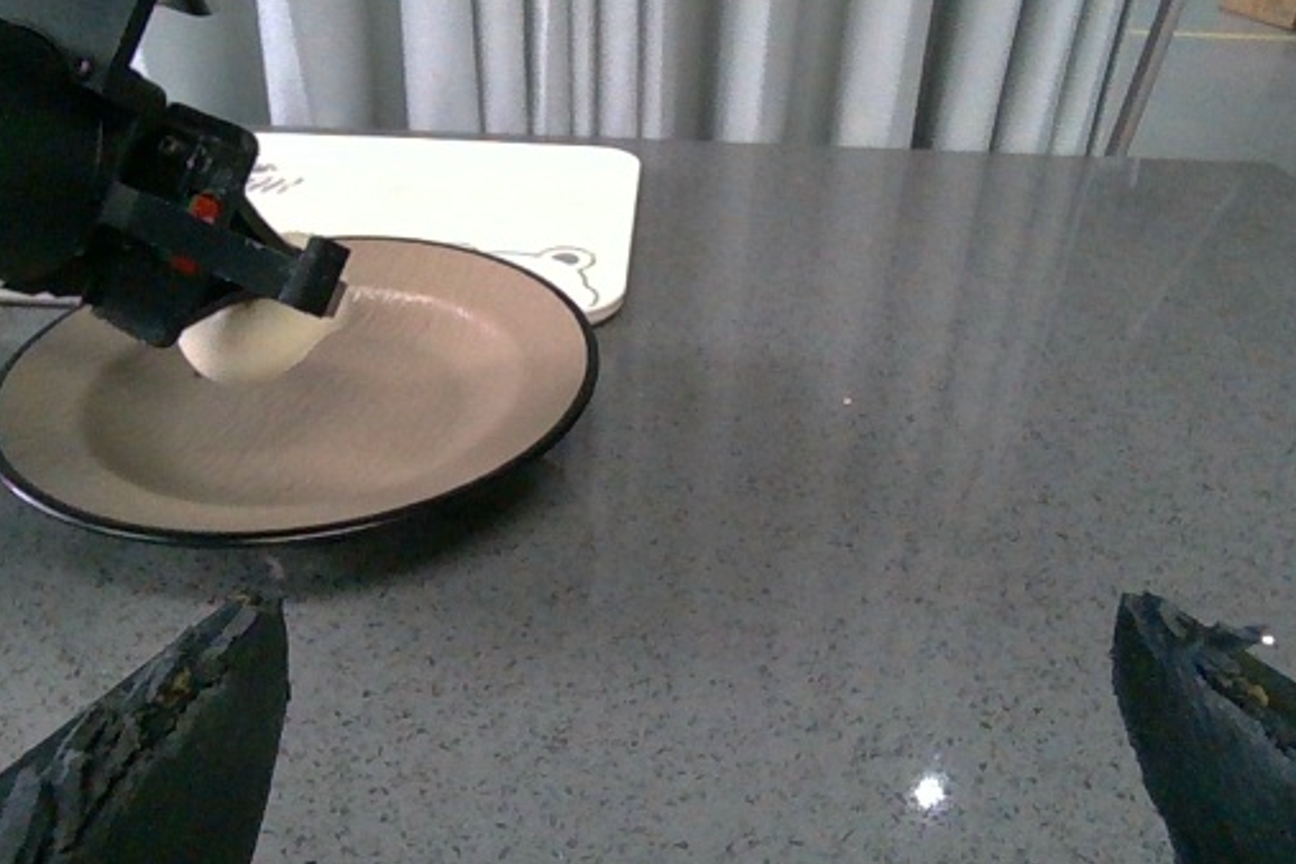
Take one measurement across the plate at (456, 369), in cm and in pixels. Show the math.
Real size ~ 21.4 cm
Edge pixels: (4, 478), (587, 321)
Size in the image = sqrt((587 - 4)**2 + (478 - 321)**2) = 604 px
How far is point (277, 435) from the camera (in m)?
0.391
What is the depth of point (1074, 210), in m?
0.685
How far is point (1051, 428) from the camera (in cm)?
44.6
